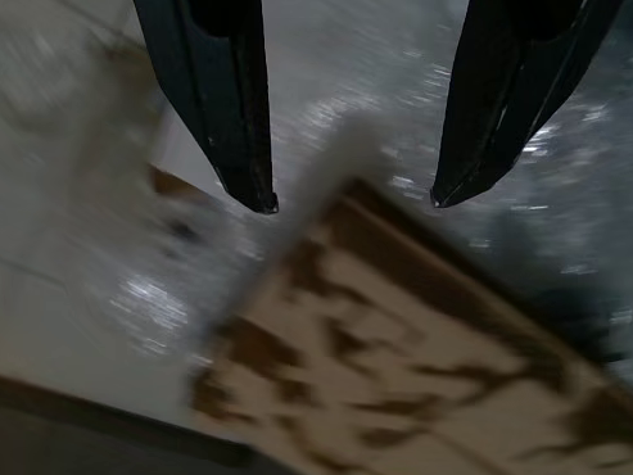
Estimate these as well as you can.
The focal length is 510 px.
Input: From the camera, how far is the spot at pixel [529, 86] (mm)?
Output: 75 millimeters.
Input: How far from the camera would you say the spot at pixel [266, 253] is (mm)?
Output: Somewhere near 518 millimeters.
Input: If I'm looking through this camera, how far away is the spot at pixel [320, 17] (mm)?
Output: Maybe 452 millimeters.
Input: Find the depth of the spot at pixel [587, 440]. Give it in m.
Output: Looks like 0.417 meters.
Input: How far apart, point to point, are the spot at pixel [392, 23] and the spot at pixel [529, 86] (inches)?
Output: Roughly 15.8 inches in a straight line.
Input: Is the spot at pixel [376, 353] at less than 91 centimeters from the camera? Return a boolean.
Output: true
